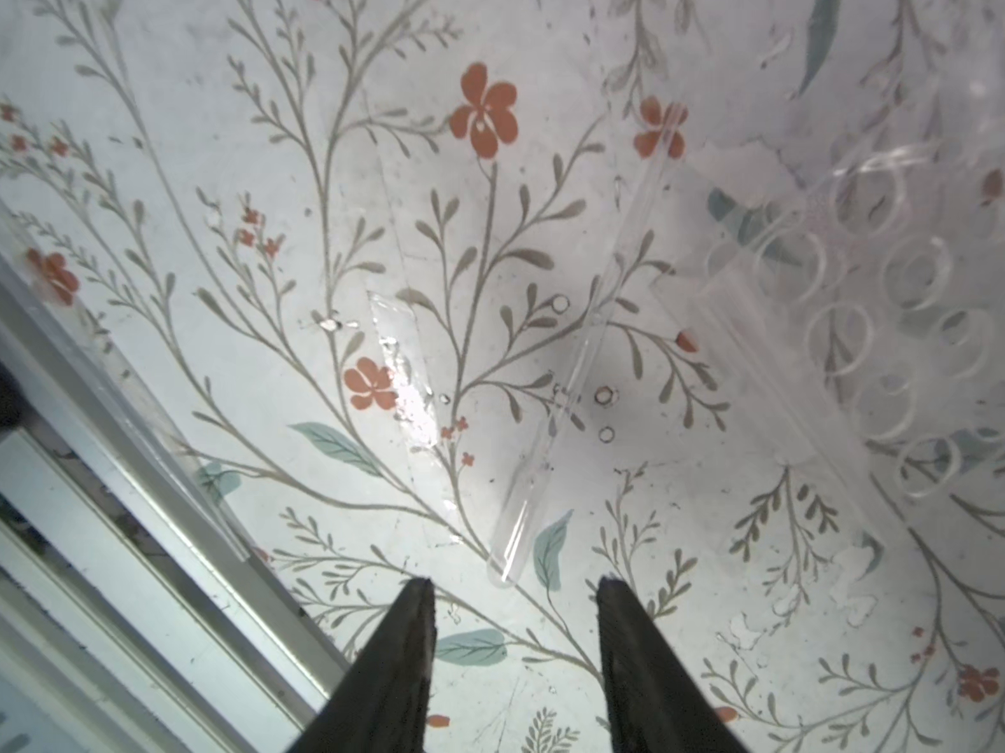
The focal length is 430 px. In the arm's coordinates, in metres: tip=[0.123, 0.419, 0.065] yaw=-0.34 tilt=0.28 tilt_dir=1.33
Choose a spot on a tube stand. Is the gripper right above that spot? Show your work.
Tube stand: at (902, 306)
Where the gripper would land: (516, 502)
Offset right in the image: about 0.110 m
Offset up in the image: about 0.058 m
Image right, in the arm's axes = (cos(yaw), sin(yaw)) = (cos(-0.34), sin(-0.34)) = (0.943, -0.333)
Image up, in the arm's axes = (-sin(yaw), cos(yaw)) = (0.333, 0.943)
Move = offset right * image right + offset up * image up = 0.110 * (0.943, -0.333) + 0.058 * (0.333, 0.943) = (0.123, 0.018) m
Goal = tip + move = (0.123, 0.419) + (0.123, 0.018) = (0.246, 0.437) m
Length of the move = sqrt(0.123^2 + 0.018^2) = 0.124 m
Lined up (within 0.02 m)? 0.124 >= 0.02, so no
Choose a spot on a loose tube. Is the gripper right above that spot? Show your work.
Loose tube: at (590, 338)
Where the gripper would land: (516, 502)
Offset right in the image: about 0.022 m
Offset up in the image: about 0.049 m
Image right, in the arm's axes = (cos(yaw), sin(yaw)) = (cos(-0.34), sin(-0.34)) = (0.943, -0.333)
Image up, in the arm's axes = (-sin(yaw), cos(yaw)) = (0.333, 0.943)
Move = offset right * image right + offset up * image up = 0.022 * (0.943, -0.333) + 0.049 * (0.333, 0.943) = (0.037, 0.039) m
Goal = tip + move = (0.123, 0.419) + (0.037, 0.039) = (0.160, 0.458) m
Length of the move = sqrt(0.037^2 + 0.039^2) = 0.054 m
Lined up (within 0.02 m)? 0.054 >= 0.02, so no
